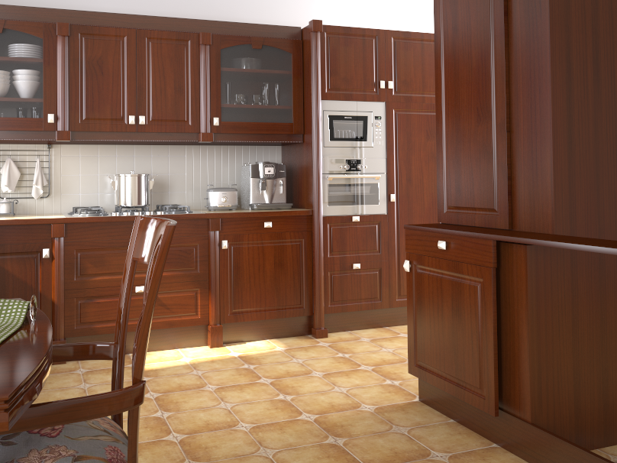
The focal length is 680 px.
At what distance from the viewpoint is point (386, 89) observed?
14.9 ft

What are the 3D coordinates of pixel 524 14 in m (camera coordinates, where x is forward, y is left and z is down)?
(2.53, -0.83, -0.83)

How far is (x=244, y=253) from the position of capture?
4233mm

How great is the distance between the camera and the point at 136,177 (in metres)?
4.13

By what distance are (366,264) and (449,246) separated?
1811mm

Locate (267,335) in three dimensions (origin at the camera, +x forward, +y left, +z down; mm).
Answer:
(4354, 259, 653)

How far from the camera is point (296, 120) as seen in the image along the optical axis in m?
4.43

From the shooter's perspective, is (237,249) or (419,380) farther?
(237,249)

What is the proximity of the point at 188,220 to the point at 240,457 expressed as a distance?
6.00ft

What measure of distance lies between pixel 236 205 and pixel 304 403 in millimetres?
1671

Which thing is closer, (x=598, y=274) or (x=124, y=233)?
(x=598, y=274)

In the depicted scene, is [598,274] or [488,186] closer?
[598,274]

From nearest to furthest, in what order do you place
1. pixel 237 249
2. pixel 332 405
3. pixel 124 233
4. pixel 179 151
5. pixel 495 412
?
pixel 495 412 → pixel 332 405 → pixel 124 233 → pixel 237 249 → pixel 179 151

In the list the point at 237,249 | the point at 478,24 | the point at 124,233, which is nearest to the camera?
the point at 478,24

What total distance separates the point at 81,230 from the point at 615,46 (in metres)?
2.88

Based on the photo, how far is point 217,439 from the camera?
272 centimetres

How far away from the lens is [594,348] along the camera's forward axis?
257 cm

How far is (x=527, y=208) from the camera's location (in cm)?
260

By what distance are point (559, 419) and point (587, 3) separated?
1534 mm

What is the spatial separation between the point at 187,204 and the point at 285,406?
1965 mm

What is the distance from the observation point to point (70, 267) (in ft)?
12.6

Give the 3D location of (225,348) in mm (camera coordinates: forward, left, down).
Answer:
(4135, 497, 697)

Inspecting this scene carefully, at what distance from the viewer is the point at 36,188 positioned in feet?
13.8
